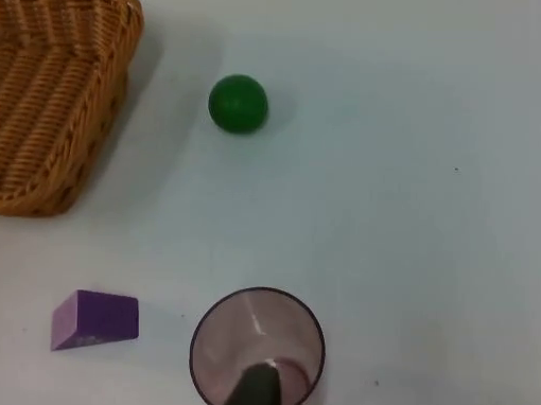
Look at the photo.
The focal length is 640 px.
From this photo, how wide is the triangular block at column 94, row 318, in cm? 3.7 centimetres
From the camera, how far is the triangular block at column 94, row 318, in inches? 16.5 inches
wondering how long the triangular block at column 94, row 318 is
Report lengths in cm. 5.8 centimetres
